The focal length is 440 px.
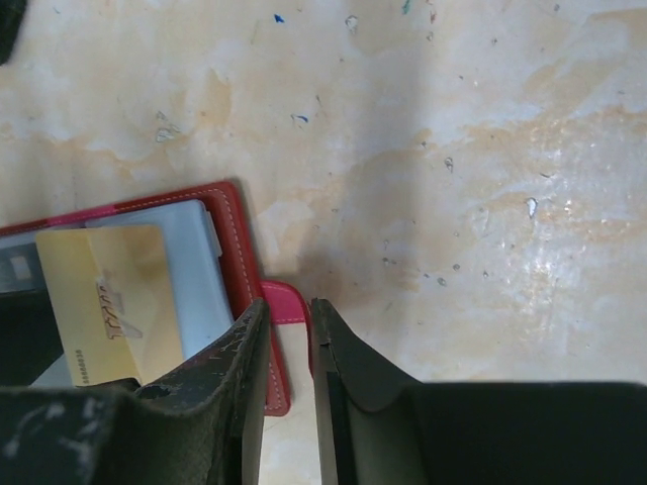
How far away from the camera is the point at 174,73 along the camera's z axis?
165 millimetres

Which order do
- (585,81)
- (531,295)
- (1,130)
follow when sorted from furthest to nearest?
1. (1,130)
2. (531,295)
3. (585,81)

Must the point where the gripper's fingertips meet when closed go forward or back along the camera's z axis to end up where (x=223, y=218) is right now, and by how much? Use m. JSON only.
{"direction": "forward", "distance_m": 0.023}

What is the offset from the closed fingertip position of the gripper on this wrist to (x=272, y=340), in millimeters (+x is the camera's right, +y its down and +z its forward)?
(-11, 20, 38)

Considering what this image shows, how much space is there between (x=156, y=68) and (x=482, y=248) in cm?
14.0

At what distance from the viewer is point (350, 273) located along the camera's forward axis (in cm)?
17.0

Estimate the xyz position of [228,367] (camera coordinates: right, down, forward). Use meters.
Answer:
(-0.019, 0.025, 0.086)

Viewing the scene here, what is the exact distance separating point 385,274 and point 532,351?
0.059 meters

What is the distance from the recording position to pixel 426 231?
6.25 inches

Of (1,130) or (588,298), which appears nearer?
(588,298)

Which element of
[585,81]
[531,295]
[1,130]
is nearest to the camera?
[585,81]

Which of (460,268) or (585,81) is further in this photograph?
(460,268)

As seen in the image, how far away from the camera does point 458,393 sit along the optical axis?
35 mm

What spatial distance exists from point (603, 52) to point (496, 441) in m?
0.140

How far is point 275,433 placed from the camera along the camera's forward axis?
0.202m

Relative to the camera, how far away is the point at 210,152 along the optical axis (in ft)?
0.560

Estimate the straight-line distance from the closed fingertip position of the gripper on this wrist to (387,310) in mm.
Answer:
42

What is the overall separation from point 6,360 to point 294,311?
12.8 centimetres

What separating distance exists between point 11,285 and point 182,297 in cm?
9.3

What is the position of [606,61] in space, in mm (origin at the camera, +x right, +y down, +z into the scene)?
(83, -53, 131)

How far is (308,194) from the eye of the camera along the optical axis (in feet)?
0.543

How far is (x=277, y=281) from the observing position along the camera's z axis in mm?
177

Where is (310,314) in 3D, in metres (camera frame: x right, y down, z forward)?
(-0.005, 0.028, 0.167)

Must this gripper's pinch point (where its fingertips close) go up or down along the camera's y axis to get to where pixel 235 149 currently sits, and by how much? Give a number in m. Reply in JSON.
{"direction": "up", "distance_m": 0.058}

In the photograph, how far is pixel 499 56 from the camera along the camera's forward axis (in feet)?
0.452

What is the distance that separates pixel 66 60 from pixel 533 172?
18.5 centimetres

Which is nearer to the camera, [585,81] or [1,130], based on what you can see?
[585,81]
